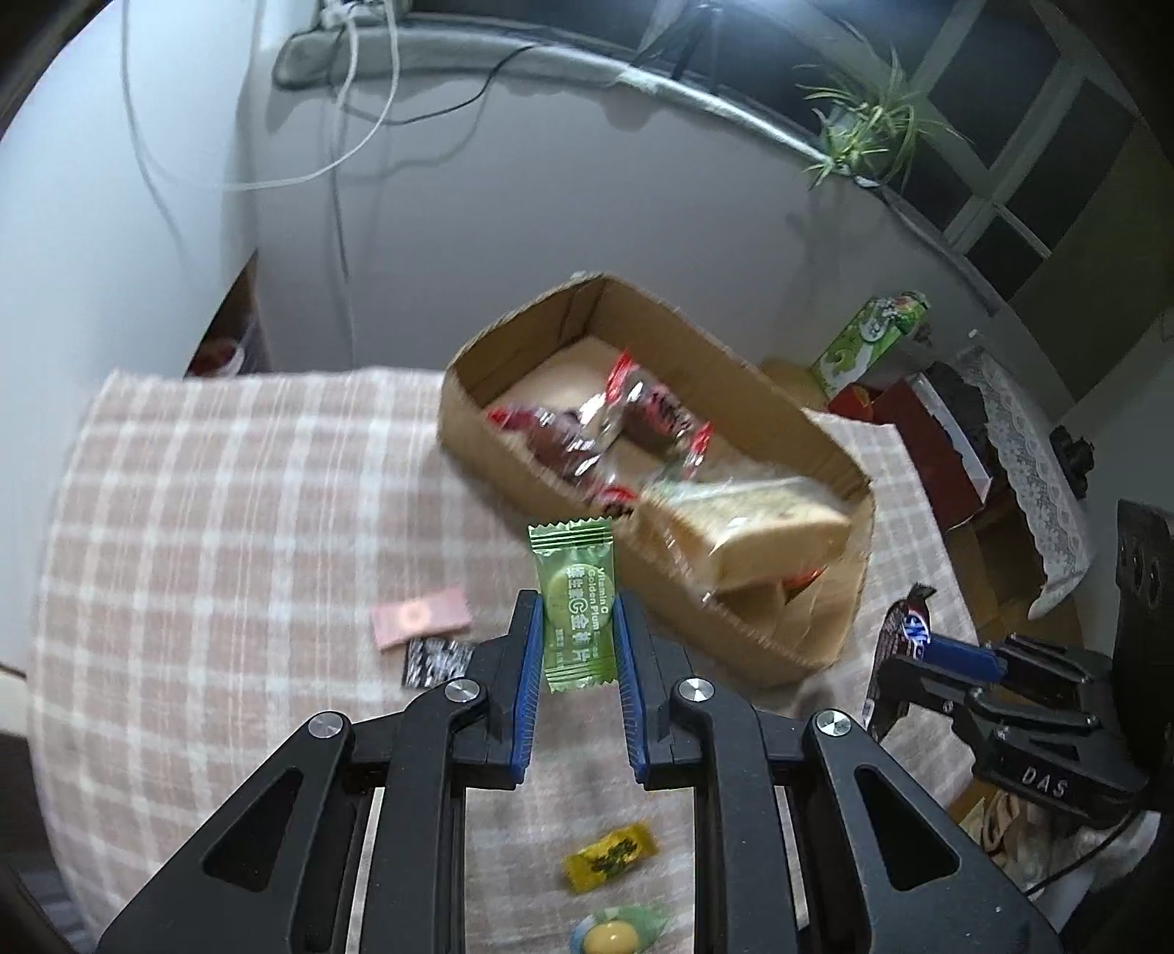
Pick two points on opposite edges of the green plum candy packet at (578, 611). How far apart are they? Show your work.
Actual span ≈ 4.7 cm
Endpoints: (570, 521), (585, 688)
Span in the image = √((585 - 570)² + (688 - 521)²) = 168 px
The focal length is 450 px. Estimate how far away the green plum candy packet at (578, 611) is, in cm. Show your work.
Distance = focal length × actual span / span in the image = 450 × 4.7 / 168 = 12.6 cm
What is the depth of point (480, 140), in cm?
43.9
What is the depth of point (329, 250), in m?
0.526
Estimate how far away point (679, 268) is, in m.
0.665
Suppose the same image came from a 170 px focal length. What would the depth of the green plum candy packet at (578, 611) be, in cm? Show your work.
Distance = focal length × actual span / span in the image = 170 × 4.7 / 168 = 4.8 cm
